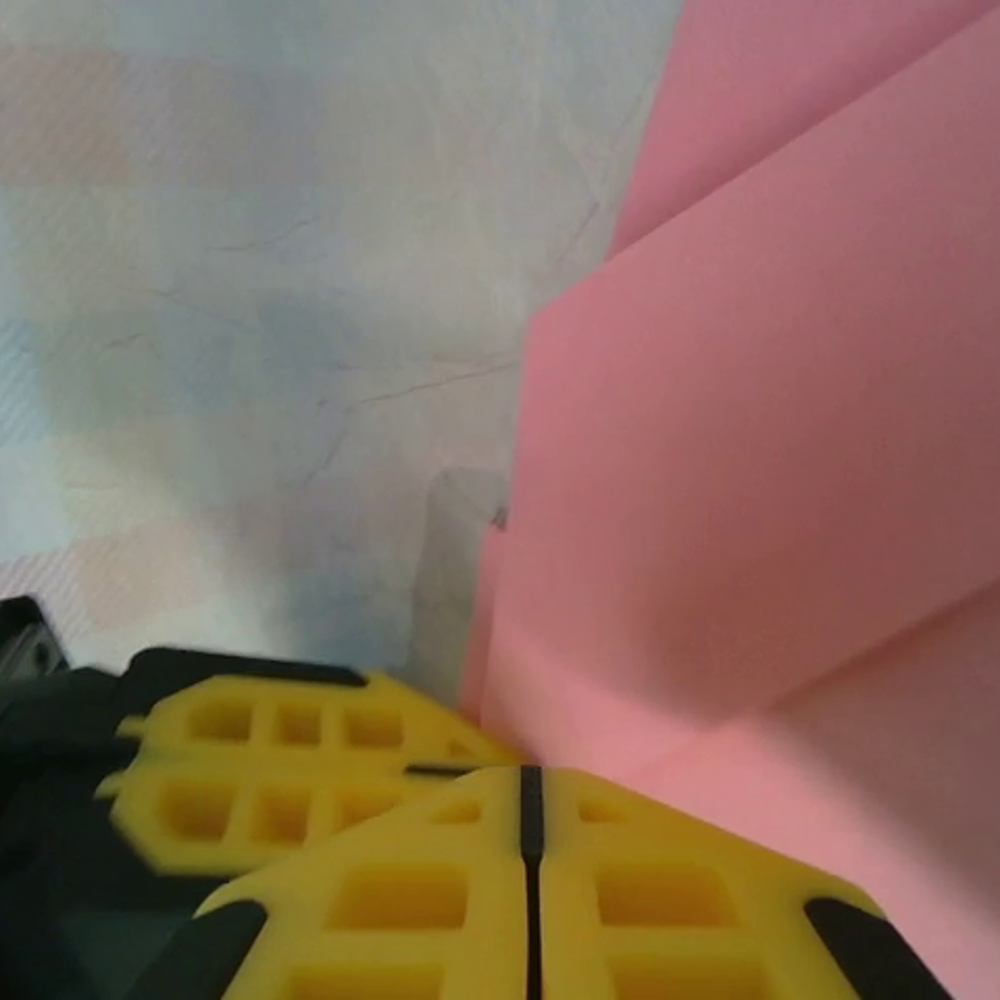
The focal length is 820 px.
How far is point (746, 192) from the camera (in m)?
0.085
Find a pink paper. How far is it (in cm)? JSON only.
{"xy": [907, 365], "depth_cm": 7.8}
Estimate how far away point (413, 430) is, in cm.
14.1
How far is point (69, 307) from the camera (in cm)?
26.2
